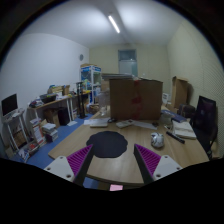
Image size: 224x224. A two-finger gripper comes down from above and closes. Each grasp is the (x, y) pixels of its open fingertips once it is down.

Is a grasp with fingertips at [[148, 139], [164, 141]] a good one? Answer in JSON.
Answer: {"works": true}

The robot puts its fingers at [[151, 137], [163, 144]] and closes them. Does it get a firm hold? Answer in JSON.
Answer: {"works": false, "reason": "too_narrow"}

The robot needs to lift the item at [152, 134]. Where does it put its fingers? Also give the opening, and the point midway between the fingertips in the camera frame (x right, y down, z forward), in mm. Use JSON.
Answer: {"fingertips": [[149, 141], [164, 141]], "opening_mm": 83, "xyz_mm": [224, 146, 376]}

